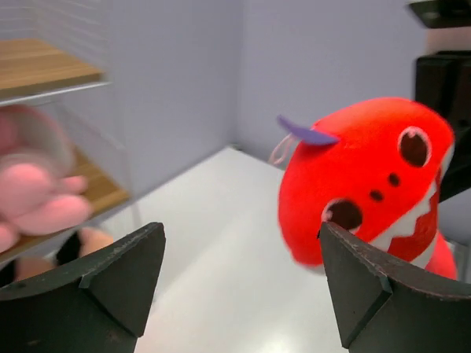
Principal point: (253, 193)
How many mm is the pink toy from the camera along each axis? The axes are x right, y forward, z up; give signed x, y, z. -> -221, 316, -8
